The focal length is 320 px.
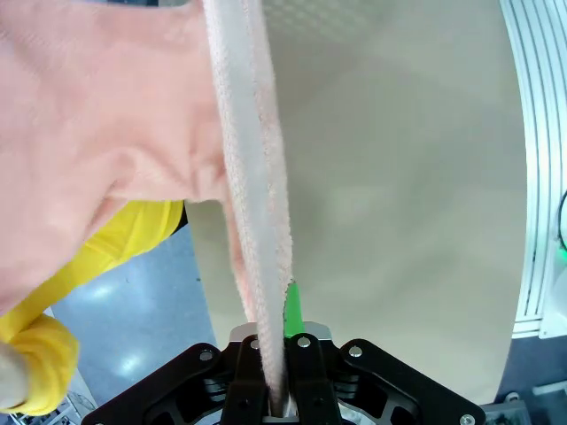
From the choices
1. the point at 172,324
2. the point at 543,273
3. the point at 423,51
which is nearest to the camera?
the point at 423,51

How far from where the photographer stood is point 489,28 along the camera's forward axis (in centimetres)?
35.2

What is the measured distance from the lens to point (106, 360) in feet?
7.668

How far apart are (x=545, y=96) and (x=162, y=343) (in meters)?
2.322

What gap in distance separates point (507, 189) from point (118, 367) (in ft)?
9.502

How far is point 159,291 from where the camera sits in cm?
186.4

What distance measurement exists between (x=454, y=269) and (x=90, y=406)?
13.349 ft

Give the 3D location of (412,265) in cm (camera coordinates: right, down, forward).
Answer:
(20.8, 7.7, 48.5)

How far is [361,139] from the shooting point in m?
0.464

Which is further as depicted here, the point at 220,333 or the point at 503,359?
the point at 220,333

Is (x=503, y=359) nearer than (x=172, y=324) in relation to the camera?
Yes

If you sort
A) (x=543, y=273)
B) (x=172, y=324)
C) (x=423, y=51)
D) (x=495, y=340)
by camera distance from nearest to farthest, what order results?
(x=423, y=51)
(x=495, y=340)
(x=543, y=273)
(x=172, y=324)

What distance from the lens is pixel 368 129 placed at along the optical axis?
0.457 meters

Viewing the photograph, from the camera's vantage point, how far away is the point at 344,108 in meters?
0.461

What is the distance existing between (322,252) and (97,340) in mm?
2616

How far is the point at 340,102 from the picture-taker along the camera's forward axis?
0.460 metres

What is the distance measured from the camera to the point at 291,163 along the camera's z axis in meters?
0.510

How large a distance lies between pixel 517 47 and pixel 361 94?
0.371 m

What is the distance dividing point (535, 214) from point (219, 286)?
2.177 feet

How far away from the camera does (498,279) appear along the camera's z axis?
1.443 feet

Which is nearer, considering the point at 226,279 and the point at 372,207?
the point at 372,207

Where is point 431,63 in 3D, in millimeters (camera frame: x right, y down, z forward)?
(219, -226, 400)

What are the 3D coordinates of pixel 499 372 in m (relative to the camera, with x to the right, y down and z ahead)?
(0.420, 0.300, 0.471)
